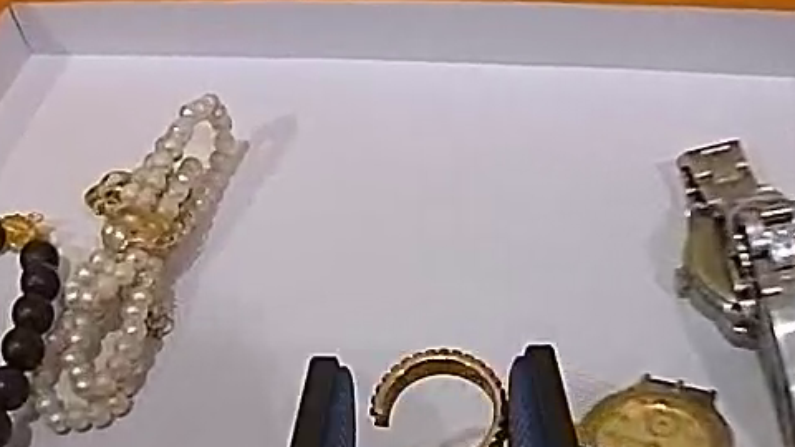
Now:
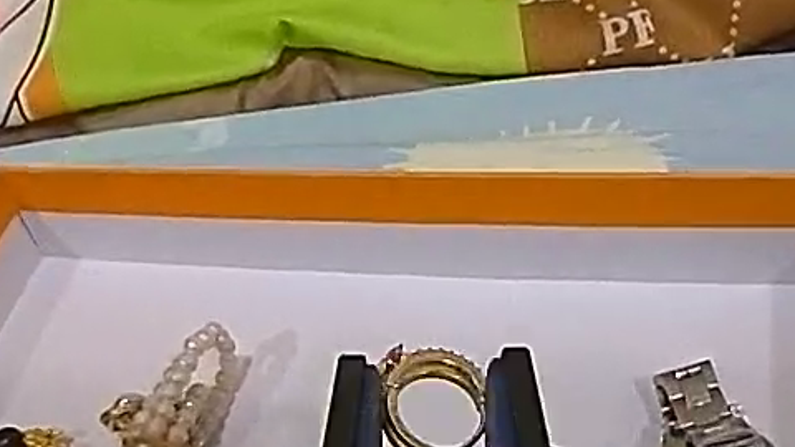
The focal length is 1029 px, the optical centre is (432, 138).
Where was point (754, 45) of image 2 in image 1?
out of view
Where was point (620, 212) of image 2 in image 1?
out of view
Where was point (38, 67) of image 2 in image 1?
out of view
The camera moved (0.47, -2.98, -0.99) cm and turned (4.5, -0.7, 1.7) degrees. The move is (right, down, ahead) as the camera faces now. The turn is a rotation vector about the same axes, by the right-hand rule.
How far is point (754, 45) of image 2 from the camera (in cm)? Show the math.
In image 1: out of view, so can't triangulate
Estimated depth ≈ 29.1 cm
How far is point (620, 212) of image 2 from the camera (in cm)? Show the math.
In image 1: out of view, so can't triangulate
Estimated depth ≈ 21.0 cm
